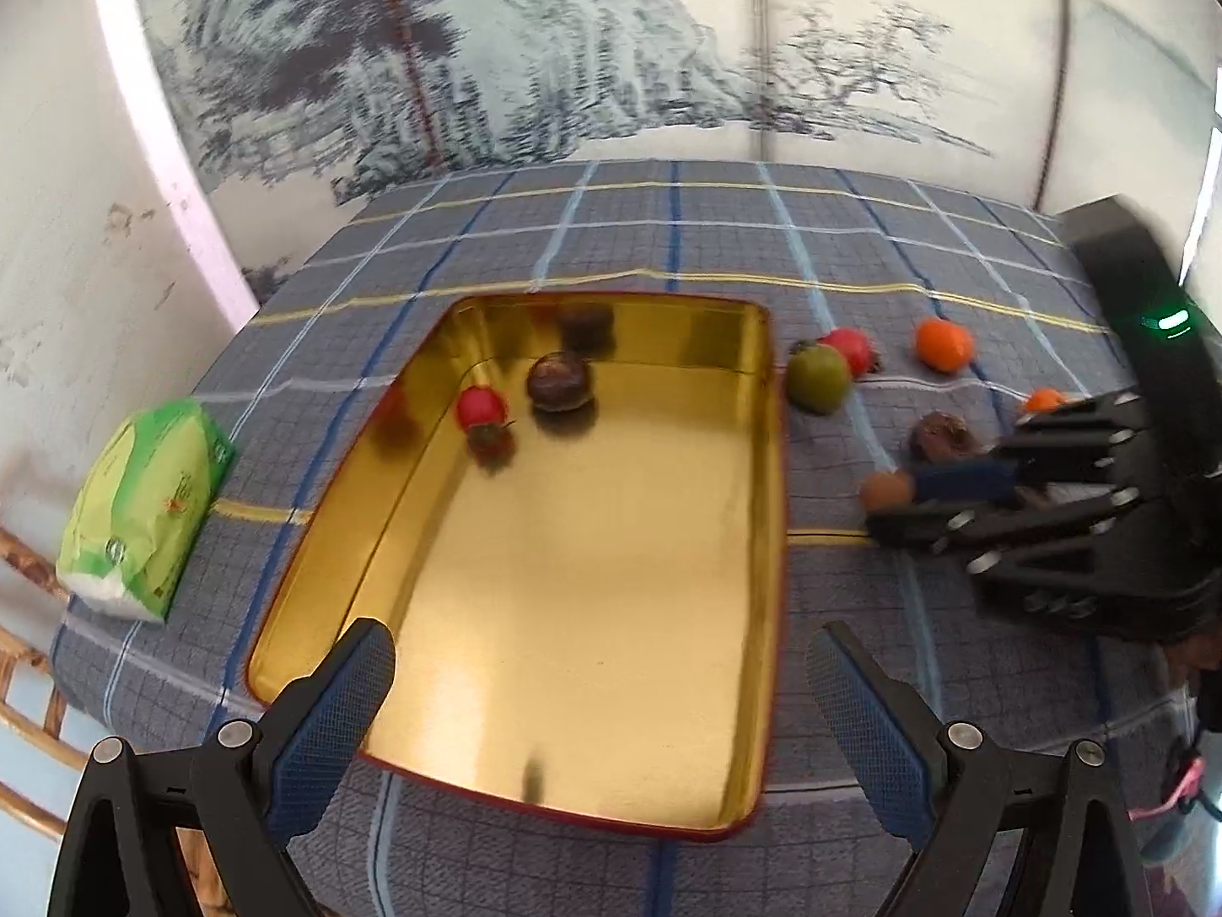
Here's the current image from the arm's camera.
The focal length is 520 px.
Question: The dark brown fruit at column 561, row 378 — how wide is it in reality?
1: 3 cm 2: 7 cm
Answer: 1

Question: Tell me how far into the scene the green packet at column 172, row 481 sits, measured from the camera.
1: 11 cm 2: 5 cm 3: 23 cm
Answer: 3

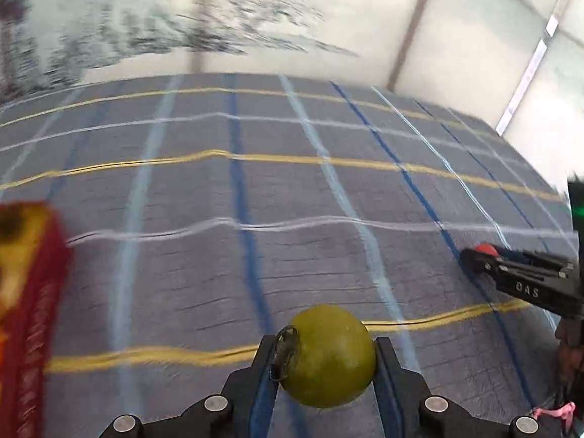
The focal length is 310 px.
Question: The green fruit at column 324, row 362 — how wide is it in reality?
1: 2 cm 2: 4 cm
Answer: 2

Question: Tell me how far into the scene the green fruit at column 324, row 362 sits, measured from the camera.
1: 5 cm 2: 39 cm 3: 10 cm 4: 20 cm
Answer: 3

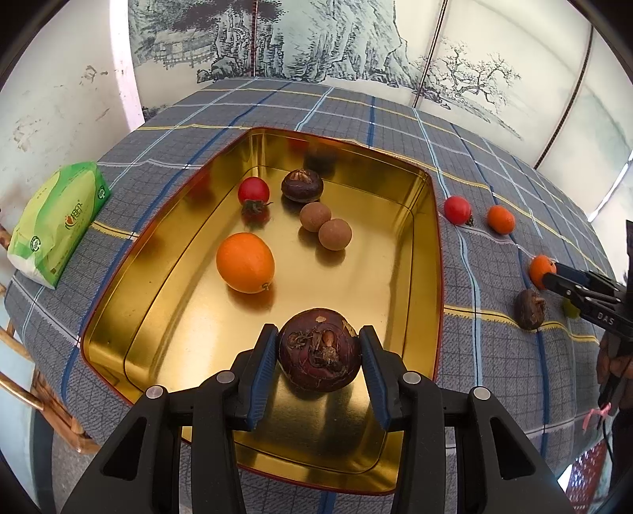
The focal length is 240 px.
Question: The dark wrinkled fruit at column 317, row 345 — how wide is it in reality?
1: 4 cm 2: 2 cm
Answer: 1

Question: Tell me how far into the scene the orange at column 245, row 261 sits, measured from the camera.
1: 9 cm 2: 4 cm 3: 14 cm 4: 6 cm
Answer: 3

